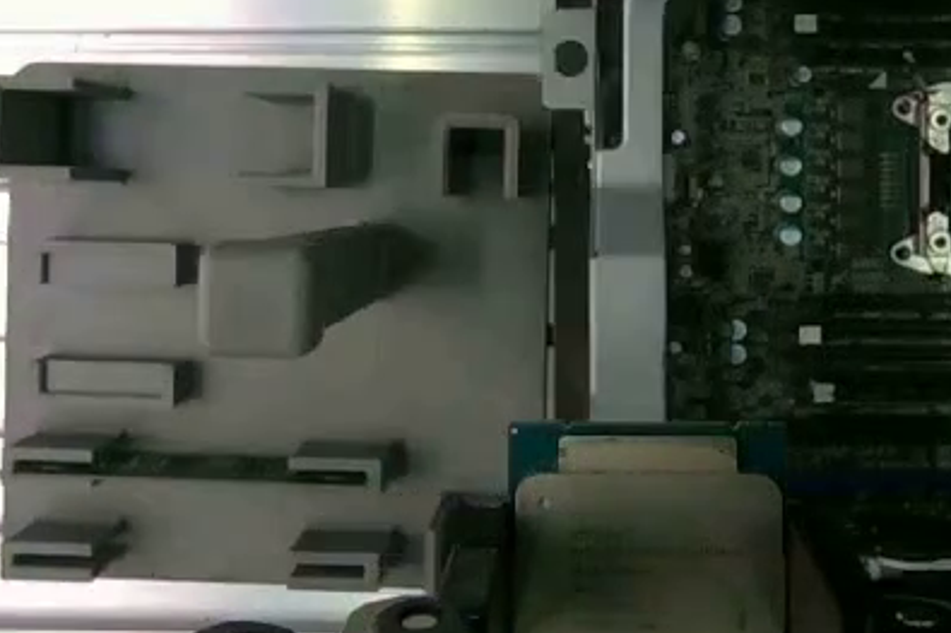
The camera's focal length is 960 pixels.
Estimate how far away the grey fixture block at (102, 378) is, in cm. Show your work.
True size ~ 5.9 cm
Endpoints: (38, 374), (192, 385)
Apparent size = sqrt((192 - 38)**2 + (385 - 374)**2) = 154 px
Distance from the camera = focal length * true size / apparent size = 960 * 5.9 / 154 = 36.8 cm
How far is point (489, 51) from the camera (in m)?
0.39
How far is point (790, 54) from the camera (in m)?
0.37
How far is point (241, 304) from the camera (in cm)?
24.2
